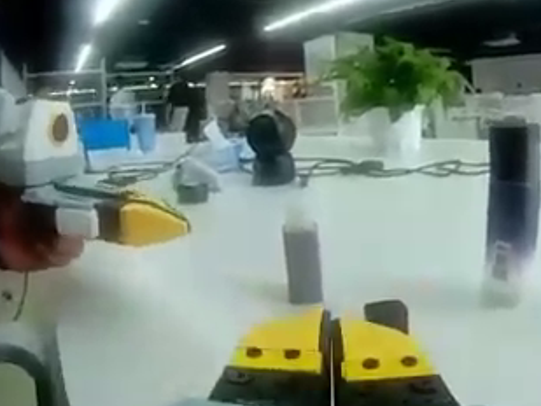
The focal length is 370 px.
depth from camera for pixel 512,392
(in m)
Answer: 0.136 m
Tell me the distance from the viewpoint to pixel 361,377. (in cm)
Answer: 7.7 cm
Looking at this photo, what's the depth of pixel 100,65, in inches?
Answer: 197.4 in
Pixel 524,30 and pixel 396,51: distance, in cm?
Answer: 525.6 cm
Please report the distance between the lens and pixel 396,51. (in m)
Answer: 0.843 m
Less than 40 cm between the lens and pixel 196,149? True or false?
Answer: false
